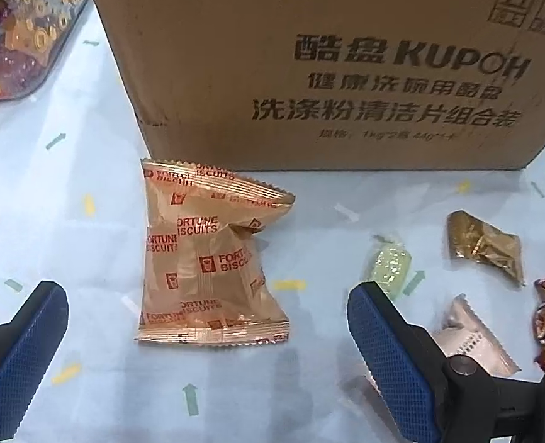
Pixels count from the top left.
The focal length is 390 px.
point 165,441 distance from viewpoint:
14.9 centimeters
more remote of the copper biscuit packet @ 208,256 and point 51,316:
the copper biscuit packet @ 208,256
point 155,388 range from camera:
15.9 centimeters
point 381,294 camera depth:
11.2 centimeters
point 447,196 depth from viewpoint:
20.5 centimeters
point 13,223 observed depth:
18.7 centimeters
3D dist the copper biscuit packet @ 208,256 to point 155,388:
6.9 centimeters
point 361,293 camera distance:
11.4 centimeters
